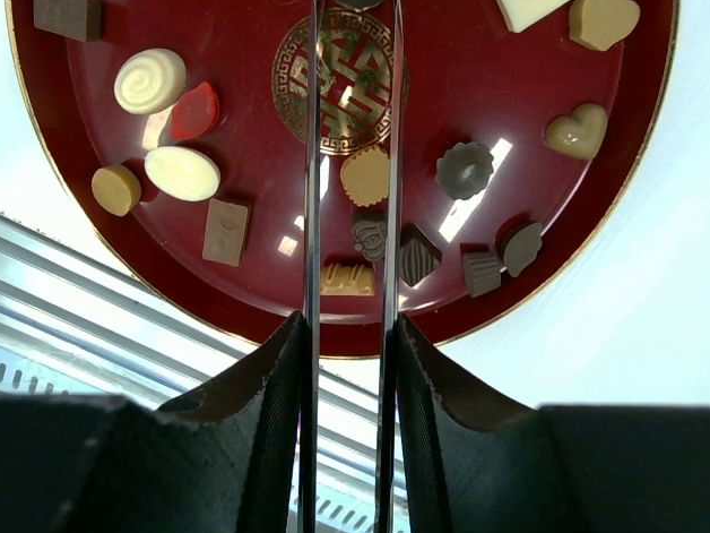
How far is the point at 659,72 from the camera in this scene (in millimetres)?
199

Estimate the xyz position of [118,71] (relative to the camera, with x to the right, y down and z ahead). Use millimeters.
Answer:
(-122, -100, 226)

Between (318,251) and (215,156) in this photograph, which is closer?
(318,251)

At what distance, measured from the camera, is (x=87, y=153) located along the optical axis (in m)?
0.237

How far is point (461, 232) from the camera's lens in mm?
254

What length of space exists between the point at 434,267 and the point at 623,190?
0.101m

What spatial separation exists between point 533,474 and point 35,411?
0.038 m

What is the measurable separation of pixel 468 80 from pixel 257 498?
21.5 cm

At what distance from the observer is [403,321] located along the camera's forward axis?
0.131 meters

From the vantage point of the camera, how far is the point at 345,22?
21.4 cm

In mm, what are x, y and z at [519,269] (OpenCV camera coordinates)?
(93, 2, 248)

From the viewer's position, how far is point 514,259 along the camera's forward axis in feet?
0.806

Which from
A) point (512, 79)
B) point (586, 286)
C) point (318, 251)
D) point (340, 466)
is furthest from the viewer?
point (340, 466)

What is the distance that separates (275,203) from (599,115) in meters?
0.175

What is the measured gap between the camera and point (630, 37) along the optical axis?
0.681 ft

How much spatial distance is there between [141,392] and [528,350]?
268 mm

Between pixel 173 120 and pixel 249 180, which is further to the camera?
pixel 249 180

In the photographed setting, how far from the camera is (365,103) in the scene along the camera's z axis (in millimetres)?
228

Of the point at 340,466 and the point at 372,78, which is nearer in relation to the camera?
the point at 372,78

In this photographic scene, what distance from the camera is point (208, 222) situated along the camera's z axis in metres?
0.240

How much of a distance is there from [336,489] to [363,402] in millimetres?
85

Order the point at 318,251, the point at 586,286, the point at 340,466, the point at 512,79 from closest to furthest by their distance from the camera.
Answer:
the point at 318,251
the point at 512,79
the point at 586,286
the point at 340,466

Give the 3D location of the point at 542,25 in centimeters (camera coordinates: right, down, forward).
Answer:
(9.0, -11.6, 21.1)
